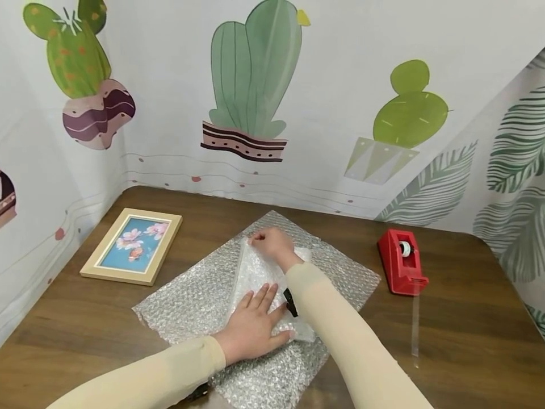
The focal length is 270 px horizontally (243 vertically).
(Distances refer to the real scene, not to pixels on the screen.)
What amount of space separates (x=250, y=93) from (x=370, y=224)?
473 millimetres

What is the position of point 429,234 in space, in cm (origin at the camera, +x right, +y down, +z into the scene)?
(39.8, 8.4, 68.8)

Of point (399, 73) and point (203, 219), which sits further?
point (203, 219)

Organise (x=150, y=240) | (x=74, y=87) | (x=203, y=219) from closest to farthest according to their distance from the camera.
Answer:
(x=74, y=87) < (x=150, y=240) < (x=203, y=219)

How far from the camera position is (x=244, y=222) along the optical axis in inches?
27.10

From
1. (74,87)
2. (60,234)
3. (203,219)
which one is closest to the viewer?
(74,87)

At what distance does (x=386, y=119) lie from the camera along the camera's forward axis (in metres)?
0.495

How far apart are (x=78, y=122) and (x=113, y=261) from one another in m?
0.310

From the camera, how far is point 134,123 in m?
0.571

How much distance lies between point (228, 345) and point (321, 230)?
40.3 centimetres

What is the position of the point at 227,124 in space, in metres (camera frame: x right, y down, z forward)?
(-0.090, -0.181, 0.538)

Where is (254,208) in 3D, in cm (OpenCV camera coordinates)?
(-4.8, 1.4, 73.0)

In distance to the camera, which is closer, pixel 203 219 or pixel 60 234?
pixel 60 234

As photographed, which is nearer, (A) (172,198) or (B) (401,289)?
(B) (401,289)

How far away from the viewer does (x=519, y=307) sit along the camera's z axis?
0.597 meters

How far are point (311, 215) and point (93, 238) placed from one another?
531 mm

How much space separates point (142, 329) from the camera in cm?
47.6

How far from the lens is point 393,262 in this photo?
59.7 centimetres

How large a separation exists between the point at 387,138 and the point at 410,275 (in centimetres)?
31.2

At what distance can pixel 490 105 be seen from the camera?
46.1 centimetres

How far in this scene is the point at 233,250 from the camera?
0.618 m

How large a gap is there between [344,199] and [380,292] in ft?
0.832

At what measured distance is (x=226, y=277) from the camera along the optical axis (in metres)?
0.566
